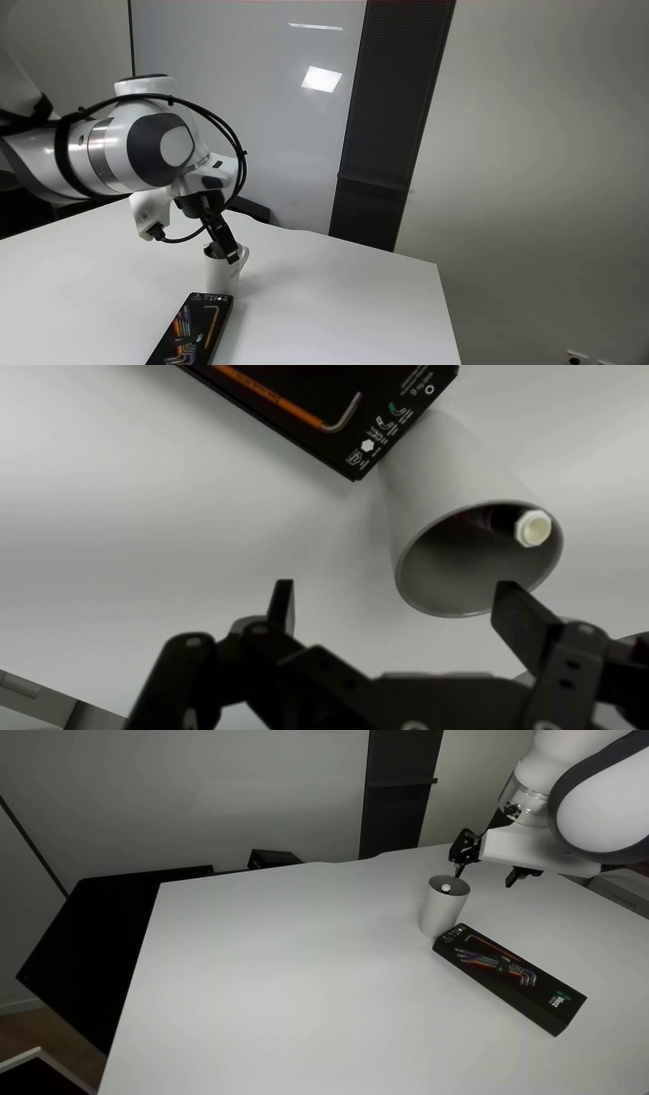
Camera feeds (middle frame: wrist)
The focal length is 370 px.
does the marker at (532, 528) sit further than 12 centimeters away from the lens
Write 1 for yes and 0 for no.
1

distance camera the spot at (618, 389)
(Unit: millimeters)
About 263 millimeters

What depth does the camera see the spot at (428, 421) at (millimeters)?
About 248 millimeters

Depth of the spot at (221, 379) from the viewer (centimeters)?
About 21.5 centimeters

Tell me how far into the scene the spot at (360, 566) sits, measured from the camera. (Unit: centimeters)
About 36.8 centimeters

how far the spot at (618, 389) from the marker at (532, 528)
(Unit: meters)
About 0.187 meters

